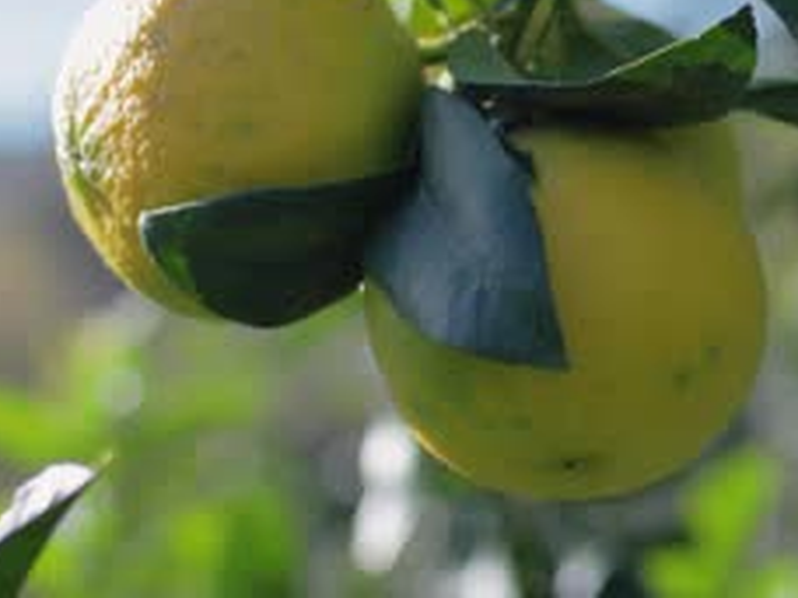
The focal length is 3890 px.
- the cluster of fruit @ (355, 110) tip-to-tip length: 127 millimetres
- the yellow citrus fruit @ (614, 319) width estimate: 72 millimetres
- the yellow citrus fruit @ (614, 319) to the cluster of fruit @ (355, 110) dist: 57 millimetres
